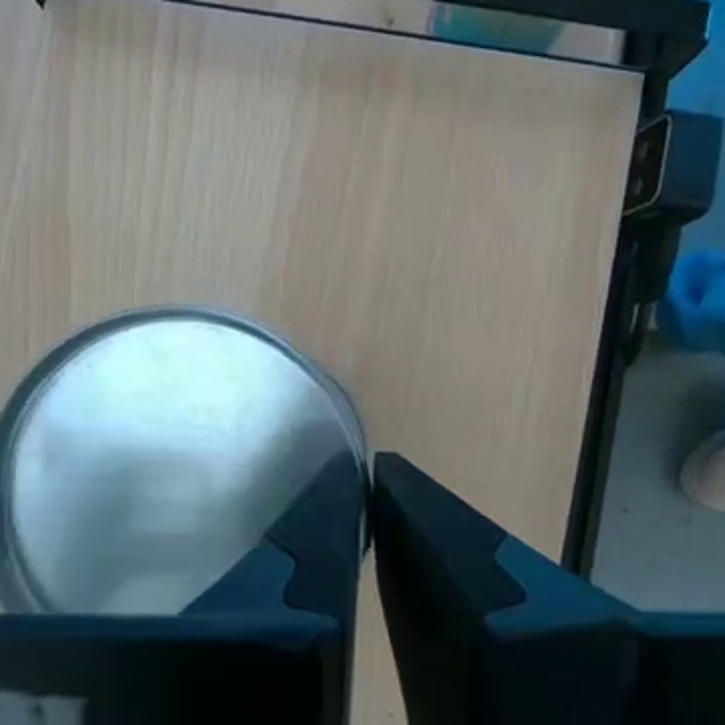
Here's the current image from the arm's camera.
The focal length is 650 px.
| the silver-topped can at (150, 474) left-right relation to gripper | left |
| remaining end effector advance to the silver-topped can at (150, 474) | 0.008 m |
